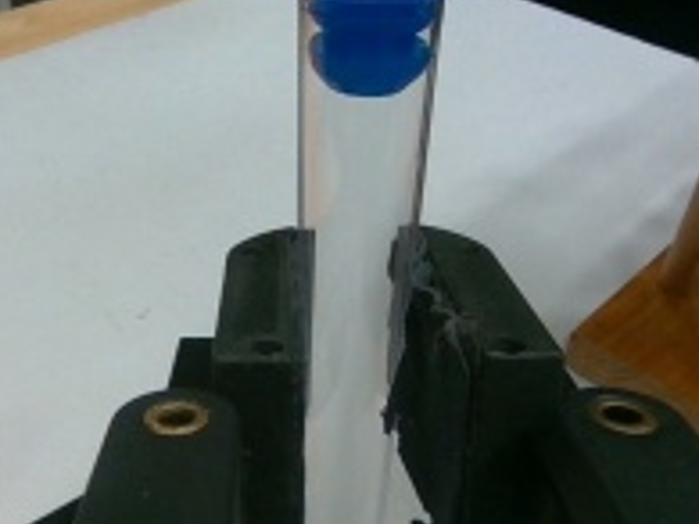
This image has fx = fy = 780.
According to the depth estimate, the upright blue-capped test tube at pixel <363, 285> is 8 cm from the camera.
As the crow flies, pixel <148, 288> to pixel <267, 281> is 20 cm.
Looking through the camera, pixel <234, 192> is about 32 cm away.
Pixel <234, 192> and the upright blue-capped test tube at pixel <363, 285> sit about 25 cm from each other.
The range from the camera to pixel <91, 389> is 24 cm.
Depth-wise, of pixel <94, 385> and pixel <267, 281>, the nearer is pixel <267, 281>.
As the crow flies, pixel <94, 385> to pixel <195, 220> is 9 cm.
